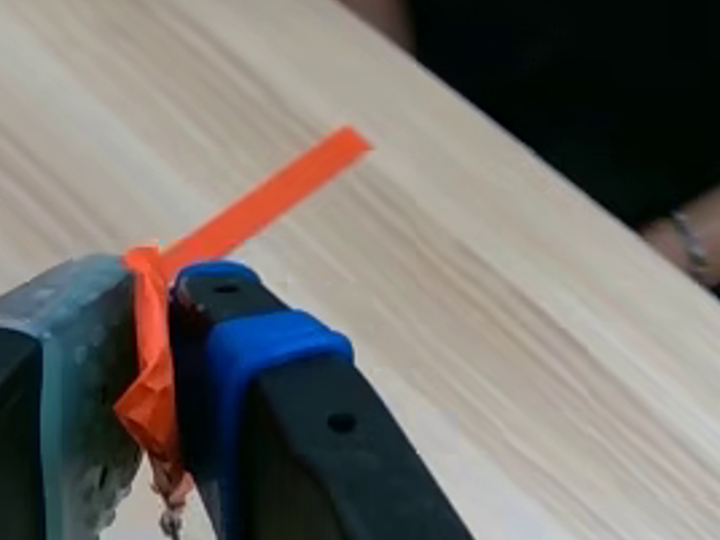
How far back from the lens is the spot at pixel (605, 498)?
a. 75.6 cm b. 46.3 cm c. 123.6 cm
b. 46.3 cm
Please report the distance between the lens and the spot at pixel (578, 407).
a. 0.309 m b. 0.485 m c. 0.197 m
b. 0.485 m
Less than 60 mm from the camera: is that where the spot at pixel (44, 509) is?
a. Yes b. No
b. No
